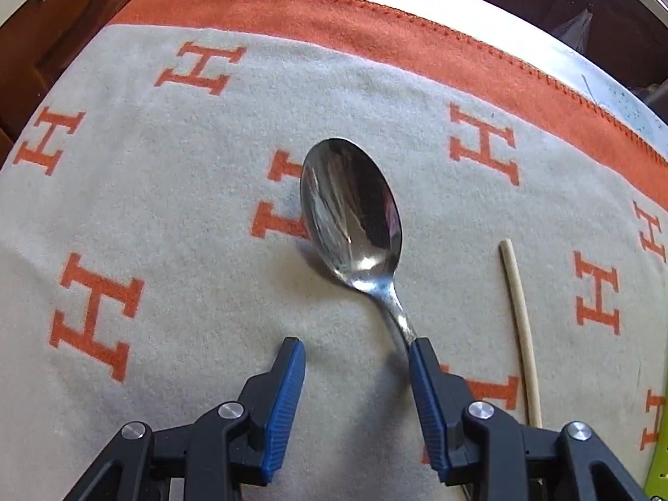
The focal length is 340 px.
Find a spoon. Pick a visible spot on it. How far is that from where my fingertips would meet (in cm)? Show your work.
Where the fingertips would meet: pixel (357, 342), depth: about 13.1 cm
Spoon: pixel (353, 217), depth: about 13.1 cm
Forward = object depth - fingertip depth = 13.1 - 13.1 = 0.0 cm
Right of the fingertips: about -0.2 cm
Down from the fingertips: about -4.9 cm
Straight-line distance = sqrt(forward^2 + right^2 + down^2) = sqrt(0.0^2 + (-0.2)^2 + (-4.9)^2) = 4.9 cm
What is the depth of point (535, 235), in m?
0.17
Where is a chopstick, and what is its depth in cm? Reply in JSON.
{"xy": [521, 332], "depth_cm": 14.7}
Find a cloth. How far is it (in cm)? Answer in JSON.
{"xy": [202, 250], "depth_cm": 13.2}
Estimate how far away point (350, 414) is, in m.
0.12
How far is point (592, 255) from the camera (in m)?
0.17
